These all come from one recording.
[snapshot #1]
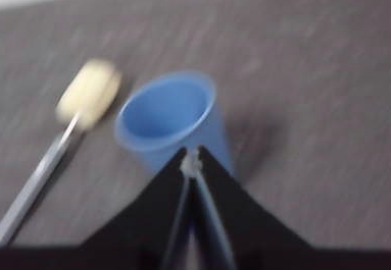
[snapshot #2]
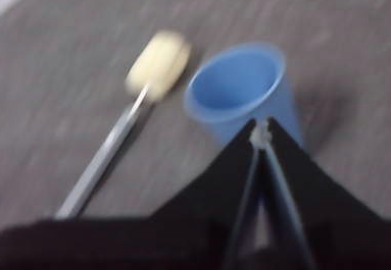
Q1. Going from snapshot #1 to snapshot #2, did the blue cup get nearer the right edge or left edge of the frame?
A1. Right edge

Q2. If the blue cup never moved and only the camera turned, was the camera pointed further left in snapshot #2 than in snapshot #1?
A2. Yes

